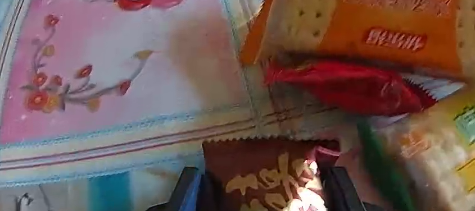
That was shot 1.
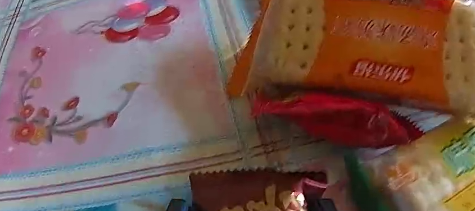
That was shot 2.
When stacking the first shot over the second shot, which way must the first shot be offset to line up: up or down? down
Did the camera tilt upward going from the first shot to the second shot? yes
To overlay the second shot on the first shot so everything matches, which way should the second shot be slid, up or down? up
